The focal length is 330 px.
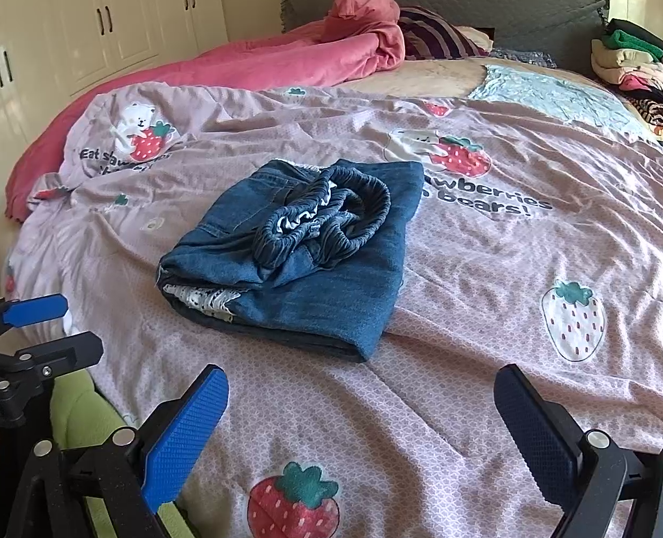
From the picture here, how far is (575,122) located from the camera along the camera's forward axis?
48.9 centimetres

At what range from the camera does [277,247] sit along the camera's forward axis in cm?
22.1

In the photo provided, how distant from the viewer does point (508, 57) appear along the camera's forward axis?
1285mm

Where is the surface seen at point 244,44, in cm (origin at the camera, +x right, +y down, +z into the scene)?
(-44.9, -110.4, 131.7)

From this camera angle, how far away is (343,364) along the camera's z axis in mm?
205

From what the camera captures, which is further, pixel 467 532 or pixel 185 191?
pixel 185 191

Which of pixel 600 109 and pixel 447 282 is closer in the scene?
pixel 447 282

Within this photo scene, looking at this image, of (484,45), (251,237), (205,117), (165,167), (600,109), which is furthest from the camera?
(484,45)

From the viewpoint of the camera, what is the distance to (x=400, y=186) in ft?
1.007

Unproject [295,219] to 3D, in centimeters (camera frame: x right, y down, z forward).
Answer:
(-2.6, -3.5, 23.0)

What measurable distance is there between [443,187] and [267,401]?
28.0 cm

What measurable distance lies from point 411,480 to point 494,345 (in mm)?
104

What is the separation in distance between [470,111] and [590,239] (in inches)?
16.09

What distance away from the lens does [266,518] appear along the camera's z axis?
0.504ft

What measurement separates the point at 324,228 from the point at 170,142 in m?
0.504

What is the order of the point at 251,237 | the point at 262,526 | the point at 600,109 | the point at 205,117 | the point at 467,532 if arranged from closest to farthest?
the point at 467,532, the point at 262,526, the point at 251,237, the point at 205,117, the point at 600,109

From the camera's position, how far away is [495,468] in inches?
5.49

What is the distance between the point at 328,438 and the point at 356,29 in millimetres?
1307

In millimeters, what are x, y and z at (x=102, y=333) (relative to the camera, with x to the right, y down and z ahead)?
(-228, 60, 265)

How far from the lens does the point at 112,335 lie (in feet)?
0.855

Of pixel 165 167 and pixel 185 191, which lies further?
pixel 165 167

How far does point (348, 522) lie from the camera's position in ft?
0.460

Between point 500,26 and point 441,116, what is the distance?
1.534 meters
